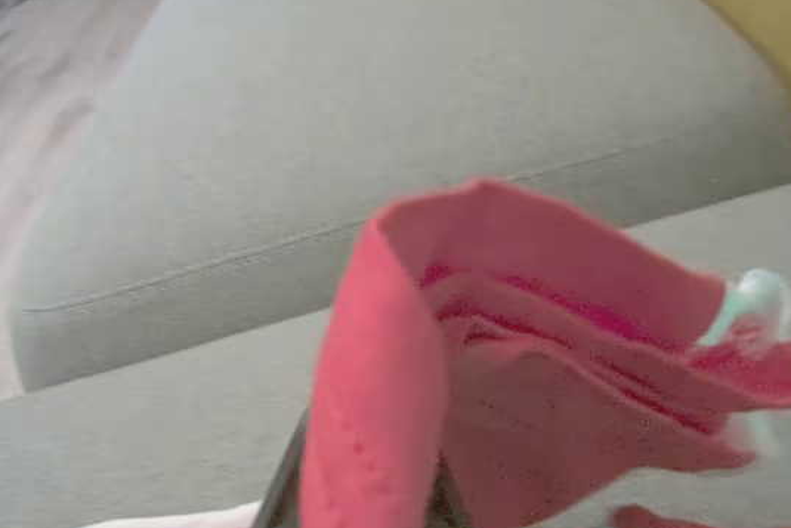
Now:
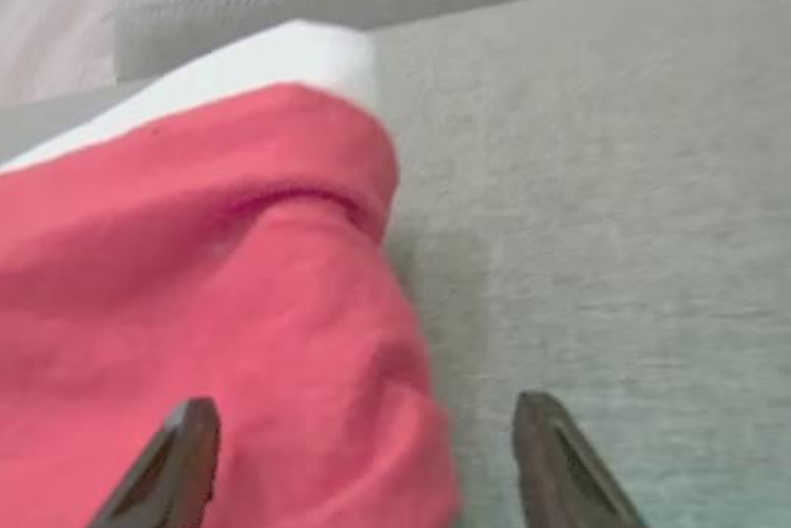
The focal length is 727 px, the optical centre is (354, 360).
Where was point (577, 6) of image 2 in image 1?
[317, 348]
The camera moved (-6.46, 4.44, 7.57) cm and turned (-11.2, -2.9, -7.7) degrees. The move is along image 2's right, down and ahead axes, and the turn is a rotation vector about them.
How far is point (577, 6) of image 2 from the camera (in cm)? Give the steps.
In image 1: (317, 348)
Lens distortion: small
Corrected for the turn = (317, 348) rotated by (11.2, 2.9, 7.7) degrees = (365, 202)
Disparity in x = 365 − 577 = -212 px
Pixels from centre = 365 − 354 = 11 px
Depth = (focal length × move right − pixels from centre × move ahead) / disparity = (727 × (-6.46) − 11 × 7.57) / (-212) = (-4696.42 − 83.27) / (-212) = -4779.69 / (-212) = 22.5 cm
